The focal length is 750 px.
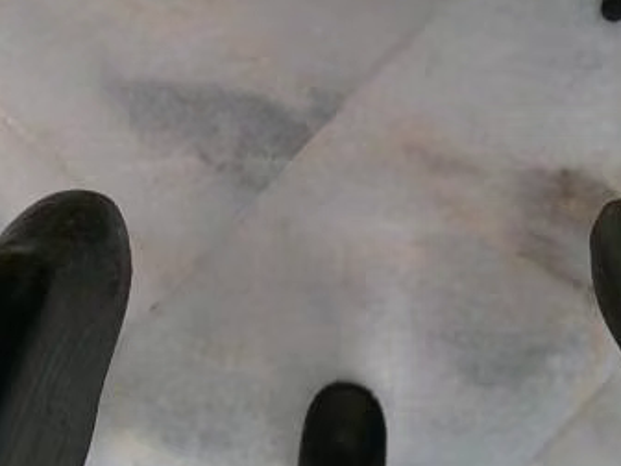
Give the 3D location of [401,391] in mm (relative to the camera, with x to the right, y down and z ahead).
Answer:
(77, 135, 664)

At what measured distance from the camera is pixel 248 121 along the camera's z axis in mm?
680

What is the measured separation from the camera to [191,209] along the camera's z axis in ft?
2.22

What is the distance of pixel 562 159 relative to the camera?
2.207 ft

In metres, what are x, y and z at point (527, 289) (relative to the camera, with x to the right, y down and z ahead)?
(0.186, 0.048, 0.667)

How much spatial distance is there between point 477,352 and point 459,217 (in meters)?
0.12

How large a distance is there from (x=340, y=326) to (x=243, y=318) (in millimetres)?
87

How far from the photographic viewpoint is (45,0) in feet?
2.28

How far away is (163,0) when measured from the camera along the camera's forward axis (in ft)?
2.26

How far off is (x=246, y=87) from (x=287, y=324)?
219 millimetres

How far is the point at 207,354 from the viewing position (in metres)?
0.67

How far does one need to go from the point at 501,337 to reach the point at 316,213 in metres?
0.19

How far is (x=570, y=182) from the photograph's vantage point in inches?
26.45

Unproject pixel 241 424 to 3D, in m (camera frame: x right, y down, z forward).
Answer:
(-0.062, 0.167, 0.665)

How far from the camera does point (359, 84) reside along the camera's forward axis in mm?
679

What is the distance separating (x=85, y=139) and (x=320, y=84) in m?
0.23

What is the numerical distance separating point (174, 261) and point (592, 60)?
0.42 meters

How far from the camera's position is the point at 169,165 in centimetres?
68.0
